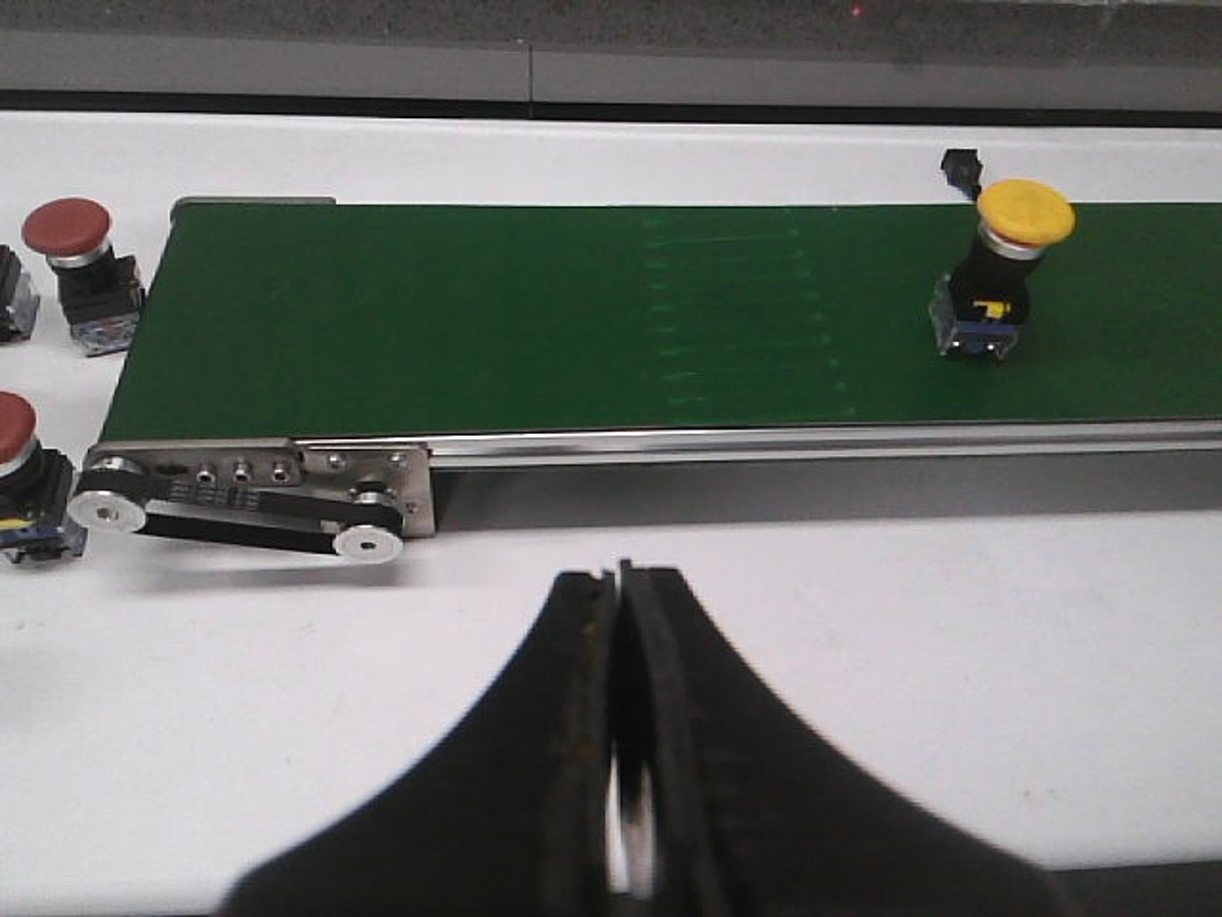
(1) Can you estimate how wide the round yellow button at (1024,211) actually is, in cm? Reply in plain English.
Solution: To fit around the round yellow button at (1024,211), the fingers should spread 3.6 centimetres.
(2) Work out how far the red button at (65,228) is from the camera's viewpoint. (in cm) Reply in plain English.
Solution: The estimated depth of the red button at (65,228) from the camera is 44.0 centimetres.
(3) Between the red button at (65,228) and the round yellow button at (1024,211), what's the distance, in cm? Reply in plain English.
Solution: The real-world distance between the red button at (65,228) and the round yellow button at (1024,211) is approximately 42.4 centimetres.
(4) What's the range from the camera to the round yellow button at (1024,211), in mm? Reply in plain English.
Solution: In camera coordinates, the round yellow button at (1024,211) has a depth of 378 millimetres.
